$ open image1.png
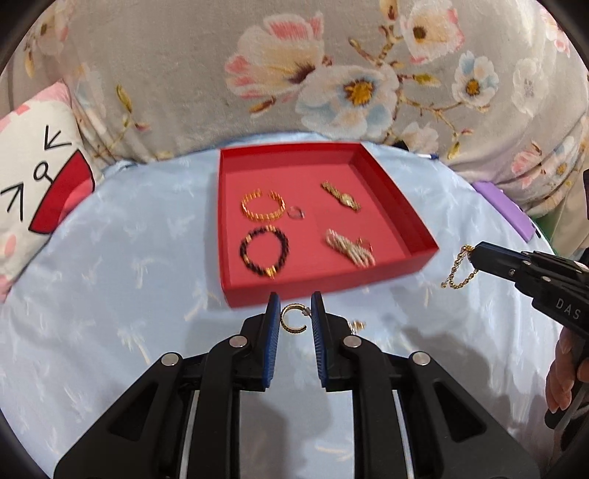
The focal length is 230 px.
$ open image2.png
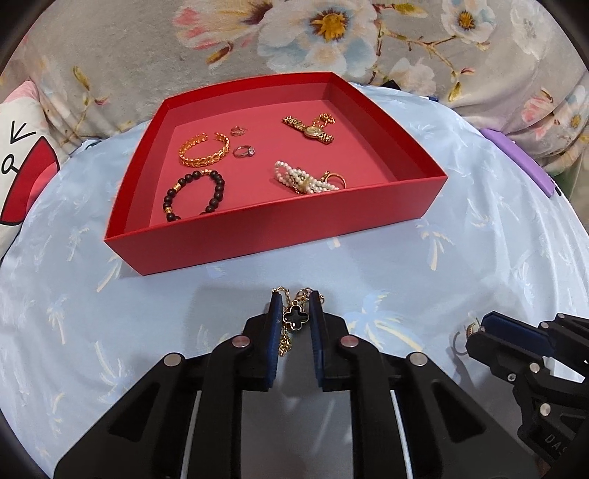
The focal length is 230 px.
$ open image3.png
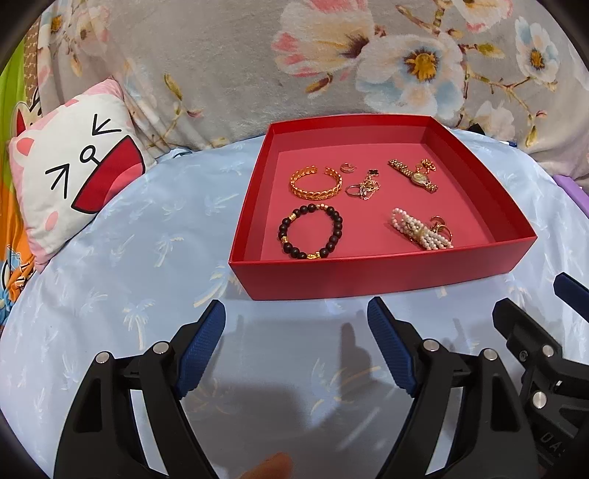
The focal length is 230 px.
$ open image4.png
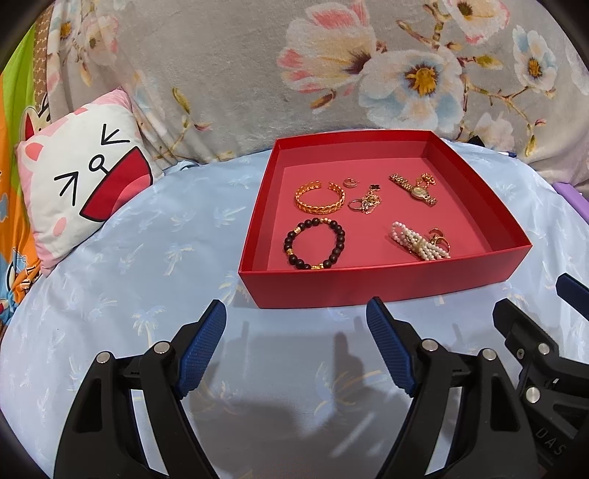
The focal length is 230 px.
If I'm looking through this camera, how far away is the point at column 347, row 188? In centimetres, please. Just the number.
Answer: 27.7
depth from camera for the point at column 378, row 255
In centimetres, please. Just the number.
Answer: 19.7
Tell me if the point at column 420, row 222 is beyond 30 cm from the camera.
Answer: No.
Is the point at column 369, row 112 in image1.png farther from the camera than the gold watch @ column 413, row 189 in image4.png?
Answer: Yes.
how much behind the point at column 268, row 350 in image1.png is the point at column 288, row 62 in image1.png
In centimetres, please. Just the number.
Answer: 24.3
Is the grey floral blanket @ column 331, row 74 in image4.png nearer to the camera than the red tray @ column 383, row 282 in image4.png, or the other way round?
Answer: red tray
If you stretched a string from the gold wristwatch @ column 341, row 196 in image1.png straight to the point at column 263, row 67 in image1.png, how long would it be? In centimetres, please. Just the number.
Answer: 27.7
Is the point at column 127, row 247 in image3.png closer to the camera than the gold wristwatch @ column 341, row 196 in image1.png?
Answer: Yes.
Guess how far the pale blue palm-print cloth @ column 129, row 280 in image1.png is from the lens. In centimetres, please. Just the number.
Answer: 21.9
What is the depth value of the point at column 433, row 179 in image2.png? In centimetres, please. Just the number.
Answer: 13.5
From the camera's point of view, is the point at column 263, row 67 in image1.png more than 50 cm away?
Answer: No.
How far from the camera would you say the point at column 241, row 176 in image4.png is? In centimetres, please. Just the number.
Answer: 36.7
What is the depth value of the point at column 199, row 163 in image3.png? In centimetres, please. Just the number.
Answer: 35.6
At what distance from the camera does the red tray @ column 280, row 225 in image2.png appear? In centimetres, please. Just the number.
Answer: 13.4
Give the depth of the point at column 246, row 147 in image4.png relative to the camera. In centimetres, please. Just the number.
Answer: 45.8
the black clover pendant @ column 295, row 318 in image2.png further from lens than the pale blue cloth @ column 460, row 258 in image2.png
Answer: No.
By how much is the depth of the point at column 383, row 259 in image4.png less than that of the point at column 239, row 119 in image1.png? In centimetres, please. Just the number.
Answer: 21.4
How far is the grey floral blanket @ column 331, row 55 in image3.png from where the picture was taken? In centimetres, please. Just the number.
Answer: 29.0
